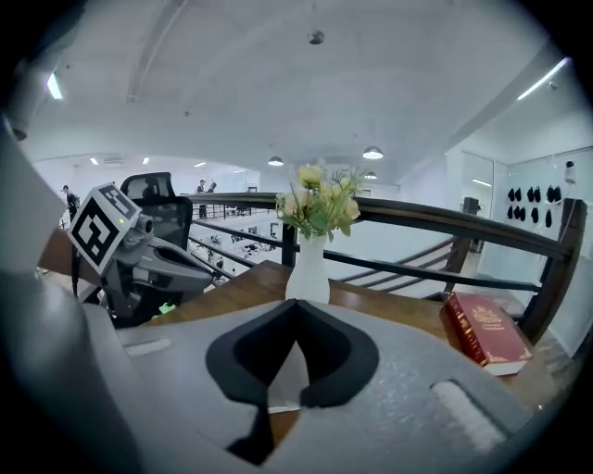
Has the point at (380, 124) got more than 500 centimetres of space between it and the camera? No
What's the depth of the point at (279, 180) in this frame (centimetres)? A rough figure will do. The camera is 562 centimetres from the point at (279, 180).
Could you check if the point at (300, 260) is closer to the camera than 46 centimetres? Yes
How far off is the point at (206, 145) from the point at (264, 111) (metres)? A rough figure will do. Just about 2.17 metres.
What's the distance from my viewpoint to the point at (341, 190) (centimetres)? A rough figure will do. 21 centimetres from the camera.
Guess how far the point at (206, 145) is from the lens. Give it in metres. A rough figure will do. It's 3.52 metres away.
